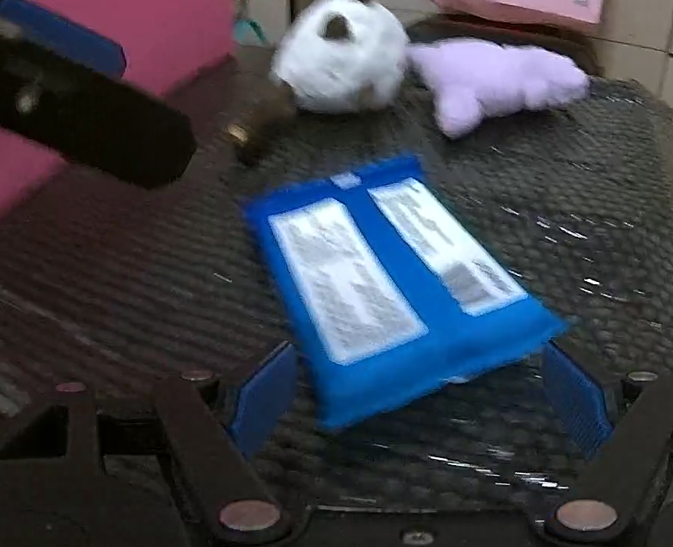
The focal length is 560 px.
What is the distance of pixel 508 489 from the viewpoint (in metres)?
0.154

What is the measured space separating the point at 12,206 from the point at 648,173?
0.359m

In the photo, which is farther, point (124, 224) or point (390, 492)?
point (124, 224)

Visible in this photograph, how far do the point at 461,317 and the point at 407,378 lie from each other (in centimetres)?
2.9

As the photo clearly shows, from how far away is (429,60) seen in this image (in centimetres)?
33.2

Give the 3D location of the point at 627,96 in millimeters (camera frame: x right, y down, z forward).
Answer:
(204, -124, 351)

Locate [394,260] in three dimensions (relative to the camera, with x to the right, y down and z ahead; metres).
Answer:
(0.021, -0.005, 0.209)

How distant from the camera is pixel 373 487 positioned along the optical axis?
0.524 feet

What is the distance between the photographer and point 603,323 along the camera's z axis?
20.3cm

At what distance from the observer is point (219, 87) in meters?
0.396

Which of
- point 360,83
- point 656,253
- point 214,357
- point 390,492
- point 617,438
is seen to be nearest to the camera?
point 617,438

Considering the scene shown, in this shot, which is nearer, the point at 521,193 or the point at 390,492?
the point at 390,492

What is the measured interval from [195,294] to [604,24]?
1.016 m

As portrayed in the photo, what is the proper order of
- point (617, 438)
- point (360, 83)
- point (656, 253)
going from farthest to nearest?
point (360, 83), point (656, 253), point (617, 438)

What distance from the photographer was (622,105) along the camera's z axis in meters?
0.345

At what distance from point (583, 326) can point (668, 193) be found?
0.124 m

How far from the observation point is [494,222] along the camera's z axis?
25.6 centimetres

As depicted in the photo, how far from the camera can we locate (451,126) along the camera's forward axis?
0.298 meters

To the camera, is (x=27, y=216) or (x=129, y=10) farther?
(x=129, y=10)

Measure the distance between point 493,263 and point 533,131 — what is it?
0.160 metres

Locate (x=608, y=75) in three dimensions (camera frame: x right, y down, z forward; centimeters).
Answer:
(52.9, -38.7, 98.2)

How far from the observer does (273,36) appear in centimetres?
136.2

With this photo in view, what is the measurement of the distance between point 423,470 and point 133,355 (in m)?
0.113
